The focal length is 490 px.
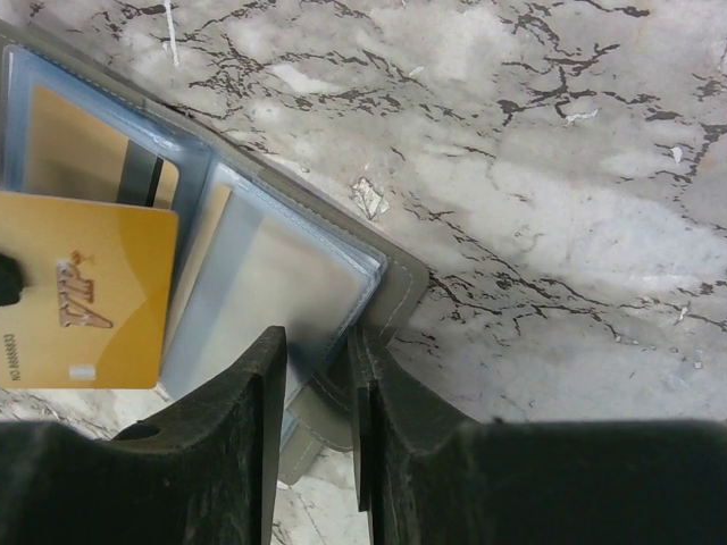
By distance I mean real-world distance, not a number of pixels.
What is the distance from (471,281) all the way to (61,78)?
141mm

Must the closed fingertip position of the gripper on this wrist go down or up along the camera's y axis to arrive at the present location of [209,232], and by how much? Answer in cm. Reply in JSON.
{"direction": "up", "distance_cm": 3.2}

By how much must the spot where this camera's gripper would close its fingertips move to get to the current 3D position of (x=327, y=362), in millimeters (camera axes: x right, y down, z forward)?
(2, 9, 7)

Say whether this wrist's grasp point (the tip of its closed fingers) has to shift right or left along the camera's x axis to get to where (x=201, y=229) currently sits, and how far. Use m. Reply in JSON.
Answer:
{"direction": "left", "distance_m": 0.038}

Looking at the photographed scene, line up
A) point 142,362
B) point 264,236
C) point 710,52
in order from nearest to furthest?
1. point 710,52
2. point 264,236
3. point 142,362

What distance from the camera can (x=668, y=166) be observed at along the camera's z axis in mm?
110

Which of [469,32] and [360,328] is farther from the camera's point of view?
[360,328]

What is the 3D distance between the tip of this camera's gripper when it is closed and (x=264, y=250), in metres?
0.03

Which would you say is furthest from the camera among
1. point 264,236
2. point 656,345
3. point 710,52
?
point 264,236

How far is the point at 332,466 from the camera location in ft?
0.59

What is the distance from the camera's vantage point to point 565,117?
11.3cm

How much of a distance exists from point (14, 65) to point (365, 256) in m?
0.13

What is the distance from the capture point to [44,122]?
0.508 feet

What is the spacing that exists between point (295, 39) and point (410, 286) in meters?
0.07

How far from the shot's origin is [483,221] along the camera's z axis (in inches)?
5.07

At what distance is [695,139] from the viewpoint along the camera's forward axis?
0.11 meters

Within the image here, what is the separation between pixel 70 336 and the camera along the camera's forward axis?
6.24 inches

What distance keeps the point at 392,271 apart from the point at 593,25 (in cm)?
7.5

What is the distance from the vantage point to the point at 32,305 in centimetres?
14.7

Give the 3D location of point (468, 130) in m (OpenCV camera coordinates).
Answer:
(0.026, -0.035, 0.122)

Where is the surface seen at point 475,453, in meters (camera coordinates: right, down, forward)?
(0.008, 0.013, 0.035)

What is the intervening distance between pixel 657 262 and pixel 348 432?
10.4 centimetres

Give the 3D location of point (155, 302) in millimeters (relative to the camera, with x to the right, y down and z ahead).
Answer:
(-70, 10, 161)

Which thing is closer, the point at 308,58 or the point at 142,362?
the point at 308,58

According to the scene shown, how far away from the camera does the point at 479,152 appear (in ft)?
0.40

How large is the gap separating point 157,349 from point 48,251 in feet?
0.17
